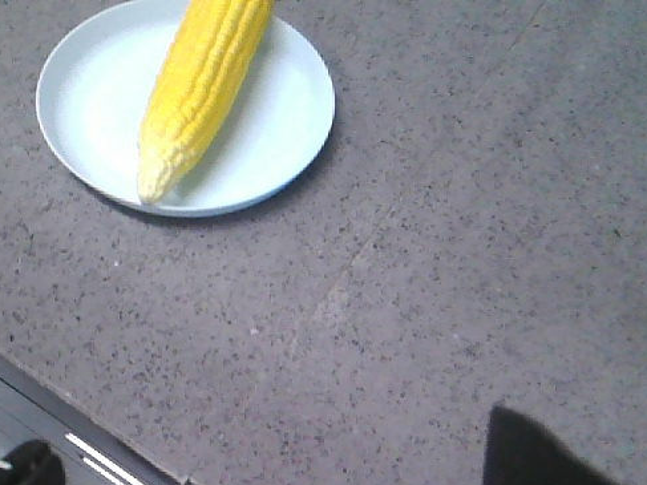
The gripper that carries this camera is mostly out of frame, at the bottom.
| the corn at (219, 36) left or right of hand | Left |
| the plate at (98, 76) left or right of hand | Left |
| the corn up/down from approach axis (gripper frame) | Up: 3.2 inches |
| required vertical fingertip shift to the plate, wrist frame | Up: 2.3 inches |
| TCP to the plate along tool axis | 14.1 inches |
